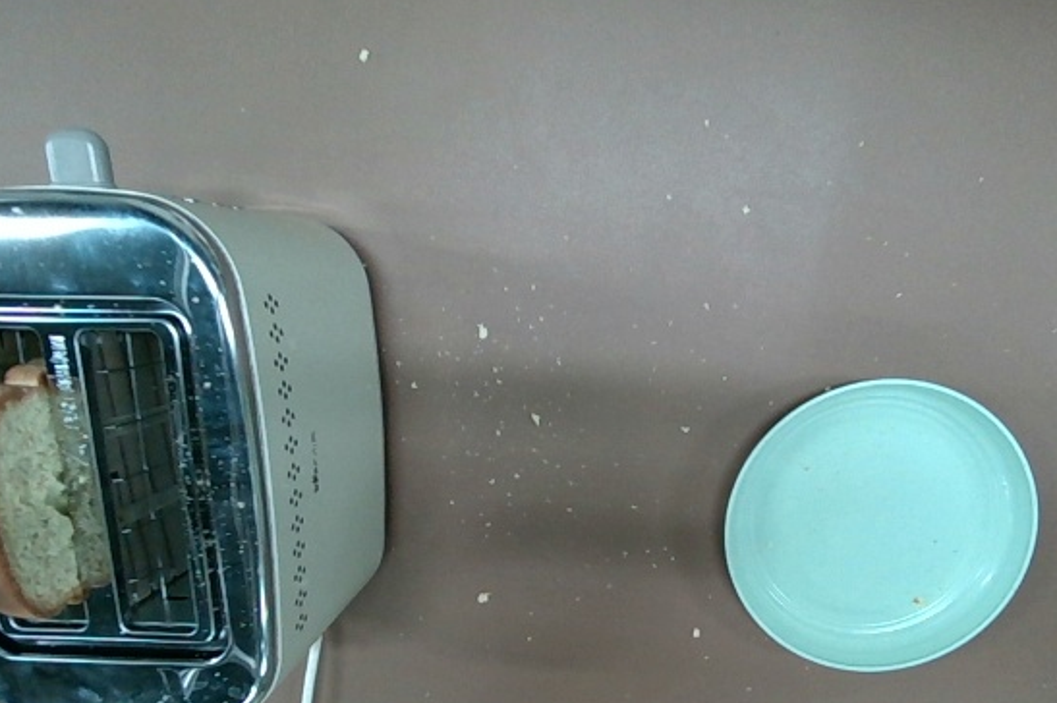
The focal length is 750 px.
Toward the bread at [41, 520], the toaster must move in the image in this vertical direction: down.
The blue plate at [882, 514] sits, compared with the bread, to the right in the photo.
Measured against the toaster, the blue plate at [882, 514] falls to the right in the image.
Considering only the image's vertical axis, the way the toaster lies from the blue plate at [882, 514] is up.
the depth move for the toaster to reach the blue plate at [882, 514], relative to the camera, is farther
toward the bread, the camera-relative depth direction for the blue plate at [882, 514]: closer
